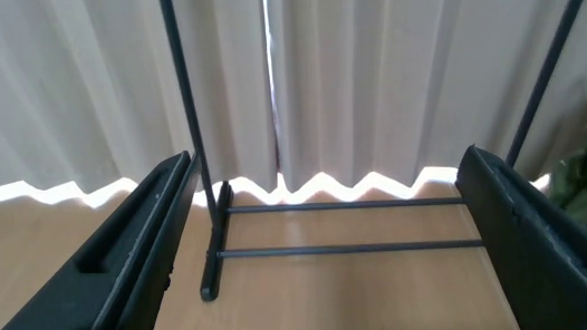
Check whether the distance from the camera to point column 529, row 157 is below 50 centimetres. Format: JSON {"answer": false}
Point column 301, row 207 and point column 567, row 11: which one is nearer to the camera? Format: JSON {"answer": "point column 567, row 11"}
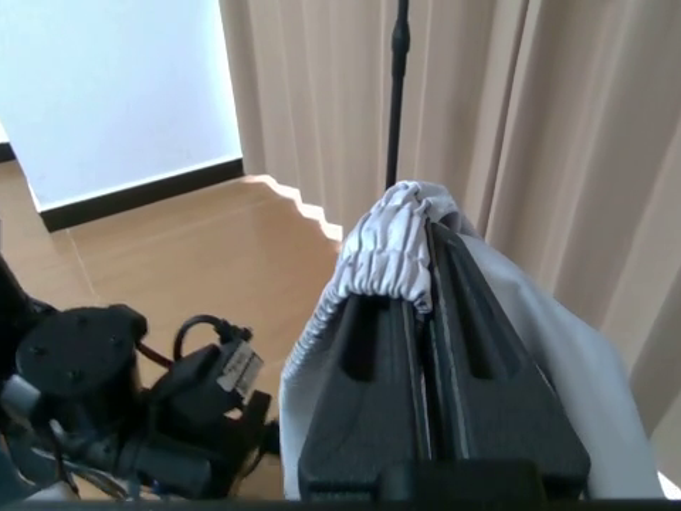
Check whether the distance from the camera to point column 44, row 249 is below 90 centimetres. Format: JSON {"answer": false}
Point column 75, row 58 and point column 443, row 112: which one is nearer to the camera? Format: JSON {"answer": "point column 443, row 112"}
